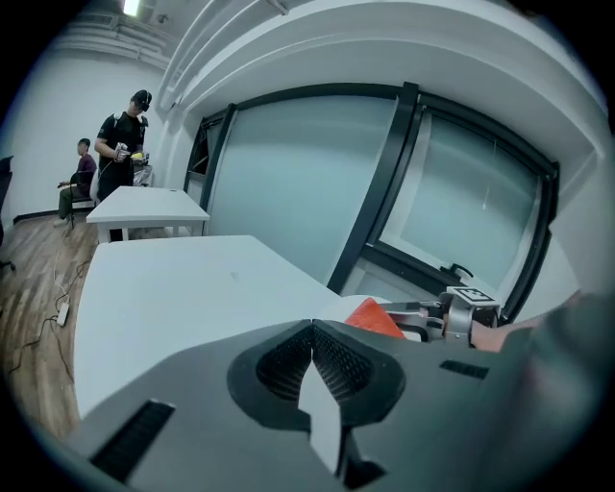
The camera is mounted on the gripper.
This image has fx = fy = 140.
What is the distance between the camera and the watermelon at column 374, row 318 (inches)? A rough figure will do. 6 inches from the camera.
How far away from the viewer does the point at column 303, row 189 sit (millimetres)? Around 857 millimetres.
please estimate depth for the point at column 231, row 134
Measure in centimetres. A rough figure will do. Roughly 125 centimetres.
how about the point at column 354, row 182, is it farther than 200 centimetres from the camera no
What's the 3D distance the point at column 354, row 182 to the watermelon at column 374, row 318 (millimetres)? Roughly 706 millimetres.
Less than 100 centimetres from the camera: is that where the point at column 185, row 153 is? no
